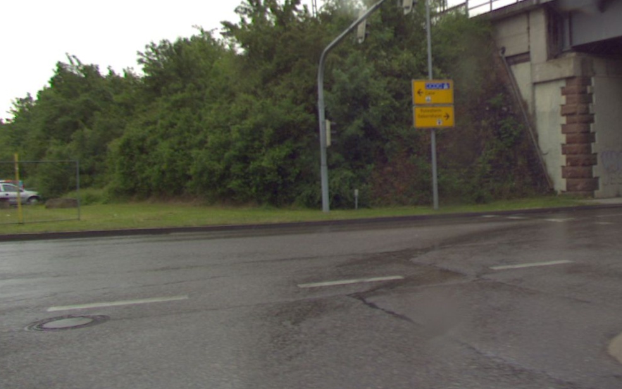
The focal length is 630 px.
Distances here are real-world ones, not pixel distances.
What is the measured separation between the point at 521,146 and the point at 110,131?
23688 mm

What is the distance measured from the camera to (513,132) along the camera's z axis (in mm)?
27485

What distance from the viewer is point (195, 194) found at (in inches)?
1059

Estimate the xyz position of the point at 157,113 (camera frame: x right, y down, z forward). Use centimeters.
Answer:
(-761, -400, 3357)

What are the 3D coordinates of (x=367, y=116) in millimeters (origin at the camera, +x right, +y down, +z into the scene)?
(2365, -3088, 25852)

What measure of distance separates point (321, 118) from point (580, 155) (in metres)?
11.6

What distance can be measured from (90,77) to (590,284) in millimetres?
45289

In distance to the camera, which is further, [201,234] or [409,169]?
[409,169]

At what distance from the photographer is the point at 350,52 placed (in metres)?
28.1

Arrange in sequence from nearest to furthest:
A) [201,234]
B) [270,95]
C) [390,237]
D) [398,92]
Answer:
[390,237] < [201,234] < [398,92] < [270,95]

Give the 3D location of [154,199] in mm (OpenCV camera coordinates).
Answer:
(-6981, 211, 30387)

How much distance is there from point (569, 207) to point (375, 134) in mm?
8365

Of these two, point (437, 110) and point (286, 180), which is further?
point (286, 180)

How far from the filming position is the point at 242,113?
2534 cm

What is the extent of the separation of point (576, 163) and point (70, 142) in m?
33.2

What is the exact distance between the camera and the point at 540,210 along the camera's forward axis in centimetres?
2336

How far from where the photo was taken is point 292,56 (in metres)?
27.4

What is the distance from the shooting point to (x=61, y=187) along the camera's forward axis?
37.8 m

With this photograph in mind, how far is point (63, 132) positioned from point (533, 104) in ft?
102

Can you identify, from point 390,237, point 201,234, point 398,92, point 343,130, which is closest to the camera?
point 390,237

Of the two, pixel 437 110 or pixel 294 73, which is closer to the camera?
pixel 437 110

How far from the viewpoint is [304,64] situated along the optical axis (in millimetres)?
27456

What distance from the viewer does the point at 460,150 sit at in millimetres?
26494
